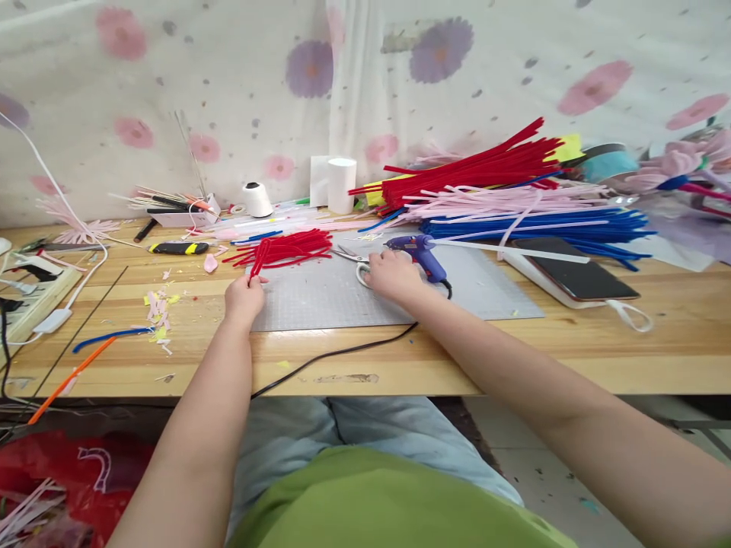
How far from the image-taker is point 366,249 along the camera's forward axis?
0.512 m

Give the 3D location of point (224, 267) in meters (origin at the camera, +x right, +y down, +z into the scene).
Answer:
(-0.282, -0.018, 0.438)

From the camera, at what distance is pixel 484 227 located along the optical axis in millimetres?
535

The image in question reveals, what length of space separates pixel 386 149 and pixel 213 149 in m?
0.389

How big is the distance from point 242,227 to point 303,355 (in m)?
0.421

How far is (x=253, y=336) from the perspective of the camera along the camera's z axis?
0.337 m

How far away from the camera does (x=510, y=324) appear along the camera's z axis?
41.7 cm

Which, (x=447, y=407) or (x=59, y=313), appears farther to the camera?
(x=447, y=407)

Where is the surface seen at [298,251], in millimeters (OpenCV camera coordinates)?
(-131, -61, 467)

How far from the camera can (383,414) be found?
1.256ft

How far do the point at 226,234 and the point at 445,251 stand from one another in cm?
47.2

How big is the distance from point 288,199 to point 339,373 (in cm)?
56.3

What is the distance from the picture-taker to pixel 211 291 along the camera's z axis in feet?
1.282

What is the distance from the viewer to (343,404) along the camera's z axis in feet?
1.391

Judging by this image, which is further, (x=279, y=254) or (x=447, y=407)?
(x=447, y=407)

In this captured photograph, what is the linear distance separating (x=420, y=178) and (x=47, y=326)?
79.1 centimetres

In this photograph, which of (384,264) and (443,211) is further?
(443,211)

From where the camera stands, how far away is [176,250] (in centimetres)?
44.5

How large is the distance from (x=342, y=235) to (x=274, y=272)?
0.640ft

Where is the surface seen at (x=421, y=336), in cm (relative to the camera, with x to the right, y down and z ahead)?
(7.3, 11.5, 37.9)

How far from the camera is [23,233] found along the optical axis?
453 mm
